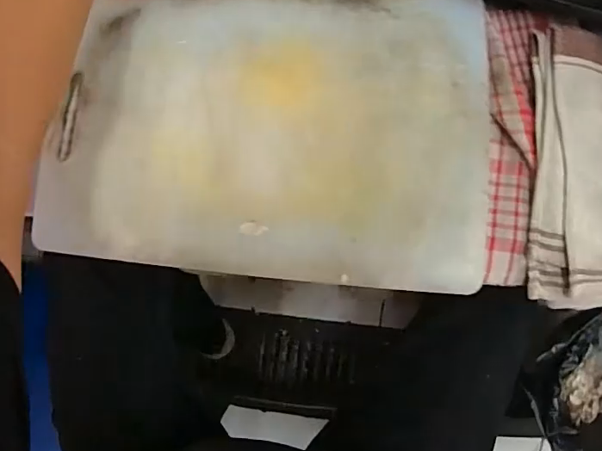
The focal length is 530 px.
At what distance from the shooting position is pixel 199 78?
38.4 centimetres

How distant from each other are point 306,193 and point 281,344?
728mm

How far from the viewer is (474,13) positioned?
36.8 centimetres

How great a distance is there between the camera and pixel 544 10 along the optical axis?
1.197 ft

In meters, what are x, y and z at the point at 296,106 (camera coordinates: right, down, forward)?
(-0.002, -0.086, 0.376)

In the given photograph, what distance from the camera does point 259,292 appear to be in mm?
1052

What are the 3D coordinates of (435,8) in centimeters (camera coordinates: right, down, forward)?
(10.6, -16.2, 36.9)

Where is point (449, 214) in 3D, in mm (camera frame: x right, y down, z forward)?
(105, -7, 362)

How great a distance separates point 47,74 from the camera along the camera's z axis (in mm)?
230

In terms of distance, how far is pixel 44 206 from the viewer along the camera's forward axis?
395mm

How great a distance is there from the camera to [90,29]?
1.295 ft

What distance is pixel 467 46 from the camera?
1.194 feet

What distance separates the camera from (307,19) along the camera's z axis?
0.378 meters
